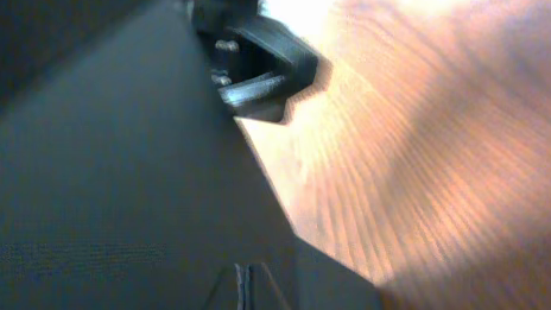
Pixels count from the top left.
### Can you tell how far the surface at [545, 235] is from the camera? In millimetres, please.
228 millimetres.

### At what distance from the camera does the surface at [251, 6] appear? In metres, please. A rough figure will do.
0.25 metres.

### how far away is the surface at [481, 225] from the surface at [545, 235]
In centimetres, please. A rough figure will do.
4 centimetres.

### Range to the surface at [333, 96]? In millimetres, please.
582 millimetres.

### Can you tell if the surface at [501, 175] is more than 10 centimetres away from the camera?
Yep.

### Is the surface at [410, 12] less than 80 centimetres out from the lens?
Yep.

